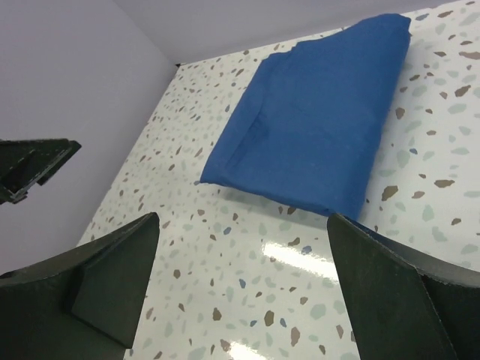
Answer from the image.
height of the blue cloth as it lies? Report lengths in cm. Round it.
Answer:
It's 8 cm tall.
